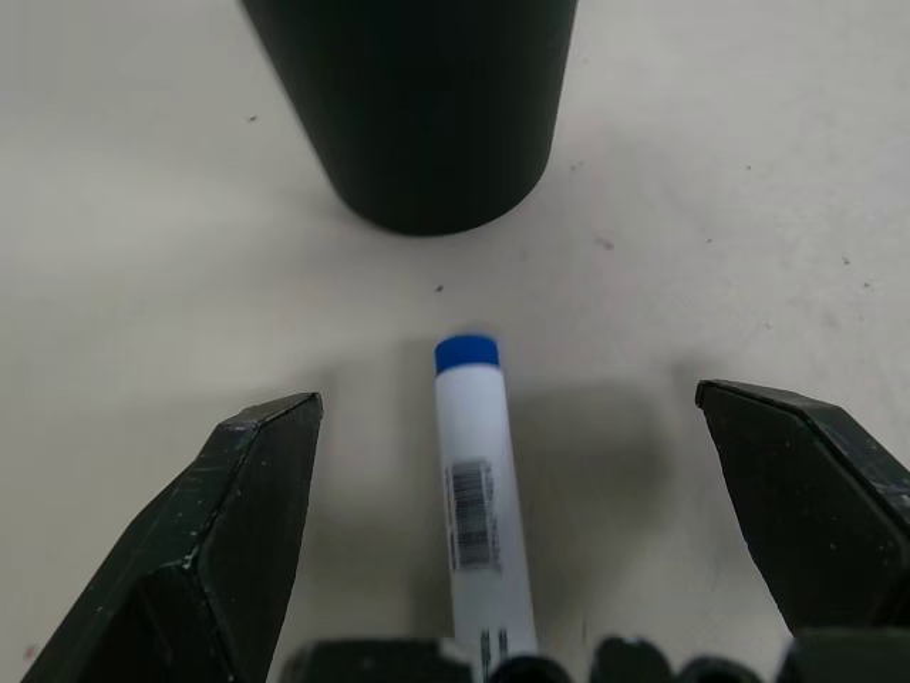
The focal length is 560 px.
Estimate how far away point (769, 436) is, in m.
0.080
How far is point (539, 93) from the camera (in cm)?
11.6
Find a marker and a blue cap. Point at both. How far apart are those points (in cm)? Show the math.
Marker: pixel (488, 562), depth: about 9.6 cm
Blue cap: pixel (465, 349), depth: about 11.4 cm
Difference across the image: about 3.7 cm
Depth difference = 11.4 - 9.6 = 1.8 cm
Straight-line distance = sqrt(difference across the image^2 + depth difference^2) = sqrt(3.7^2 + 1.8^2) = 4.1 cm
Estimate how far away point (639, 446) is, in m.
0.119
